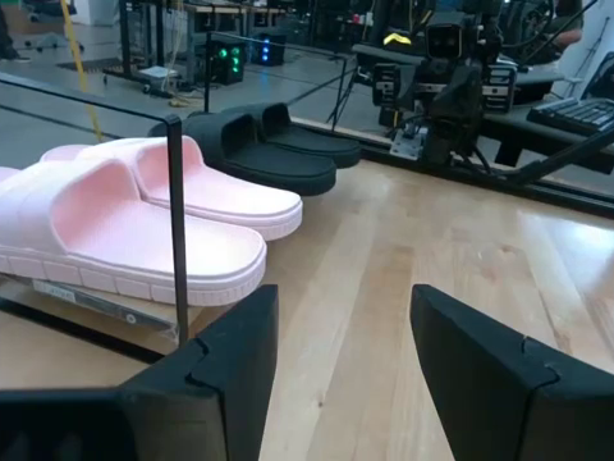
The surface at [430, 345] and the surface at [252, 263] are 20.7 centimetres apart.
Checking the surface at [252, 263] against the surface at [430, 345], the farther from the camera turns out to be the surface at [252, 263].
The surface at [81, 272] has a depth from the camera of 27.8 centimetres.
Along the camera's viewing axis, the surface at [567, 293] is 45.6 centimetres out.
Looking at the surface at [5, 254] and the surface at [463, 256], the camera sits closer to the surface at [5, 254].
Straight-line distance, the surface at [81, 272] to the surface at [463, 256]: 40.2 centimetres.
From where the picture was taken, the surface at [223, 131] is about 45.7 centimetres away.
